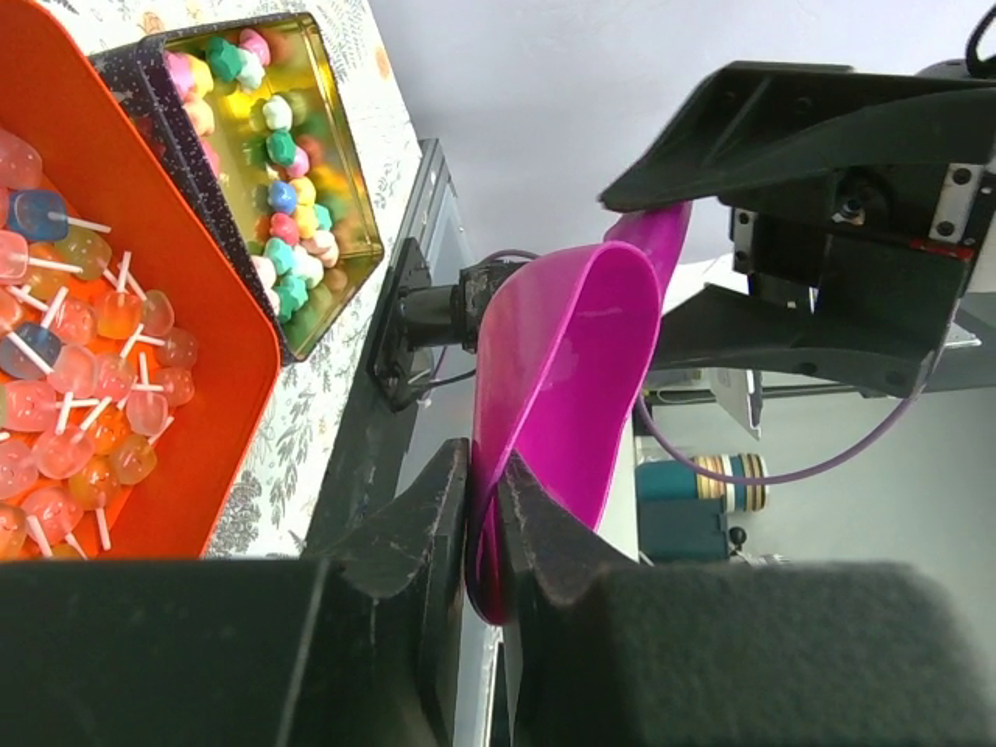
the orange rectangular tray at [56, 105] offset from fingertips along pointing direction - 14 cm
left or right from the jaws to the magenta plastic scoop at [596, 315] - Right
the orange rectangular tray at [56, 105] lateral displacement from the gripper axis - Left: 16 cm
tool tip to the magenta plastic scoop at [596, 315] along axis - 5 cm
